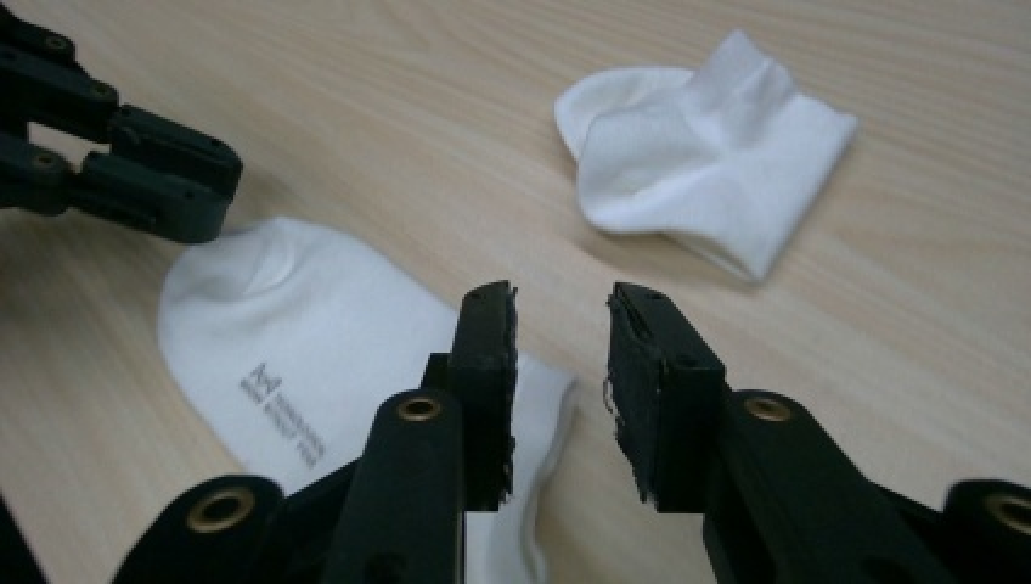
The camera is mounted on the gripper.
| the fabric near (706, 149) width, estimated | 10 centimeters. |
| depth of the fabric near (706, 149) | 19 centimeters. |
